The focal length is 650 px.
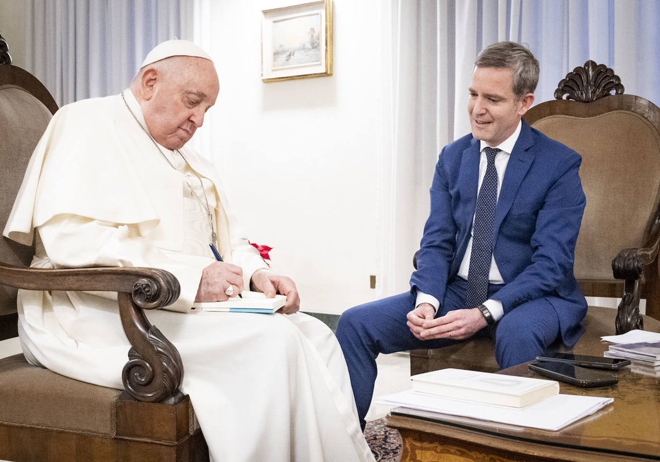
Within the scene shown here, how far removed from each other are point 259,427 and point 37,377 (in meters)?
0.66

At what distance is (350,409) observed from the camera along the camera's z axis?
6.57 feet

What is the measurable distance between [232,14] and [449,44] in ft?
6.53

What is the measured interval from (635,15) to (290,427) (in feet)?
10.3

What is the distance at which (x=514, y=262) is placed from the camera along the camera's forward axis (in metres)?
2.60

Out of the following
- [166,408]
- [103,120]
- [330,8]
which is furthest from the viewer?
[330,8]

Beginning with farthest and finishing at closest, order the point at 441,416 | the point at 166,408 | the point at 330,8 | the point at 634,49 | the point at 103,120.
the point at 330,8 → the point at 634,49 → the point at 103,120 → the point at 166,408 → the point at 441,416

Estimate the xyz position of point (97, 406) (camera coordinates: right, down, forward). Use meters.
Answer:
(-0.63, 0.48, 1.77)

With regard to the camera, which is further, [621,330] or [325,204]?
[325,204]

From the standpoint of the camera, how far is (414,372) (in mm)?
2568

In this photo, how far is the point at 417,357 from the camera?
2561 mm

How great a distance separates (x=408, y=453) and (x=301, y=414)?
2.08 feet

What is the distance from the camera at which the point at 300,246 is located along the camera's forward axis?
17.2 feet

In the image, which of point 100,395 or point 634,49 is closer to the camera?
point 100,395

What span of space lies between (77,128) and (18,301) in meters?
0.60

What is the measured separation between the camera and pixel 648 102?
3.11 meters

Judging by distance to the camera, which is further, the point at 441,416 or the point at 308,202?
the point at 308,202

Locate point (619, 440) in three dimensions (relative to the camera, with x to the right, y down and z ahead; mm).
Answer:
(544, 393, 1228)

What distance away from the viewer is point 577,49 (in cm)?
395

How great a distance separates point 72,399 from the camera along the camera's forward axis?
1.78m

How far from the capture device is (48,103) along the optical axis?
8.70ft

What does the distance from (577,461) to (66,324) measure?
153 cm

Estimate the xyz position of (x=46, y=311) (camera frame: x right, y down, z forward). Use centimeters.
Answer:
(-91, 26, 209)
